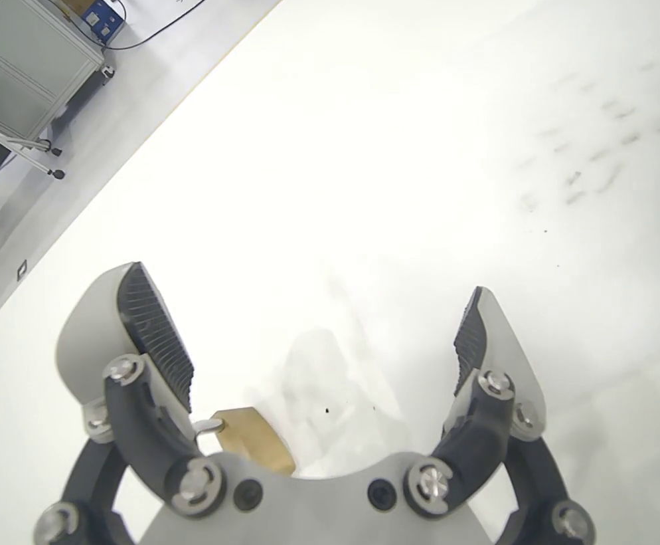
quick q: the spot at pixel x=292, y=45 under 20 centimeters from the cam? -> no
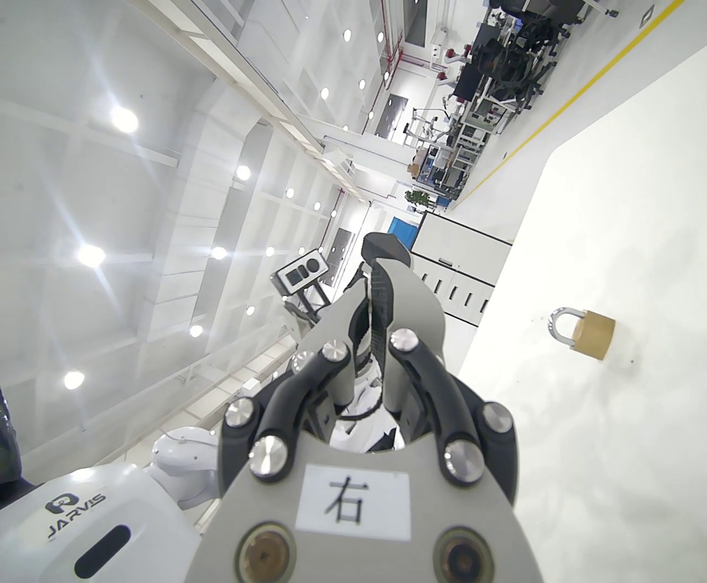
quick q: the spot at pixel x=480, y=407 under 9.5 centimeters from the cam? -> yes
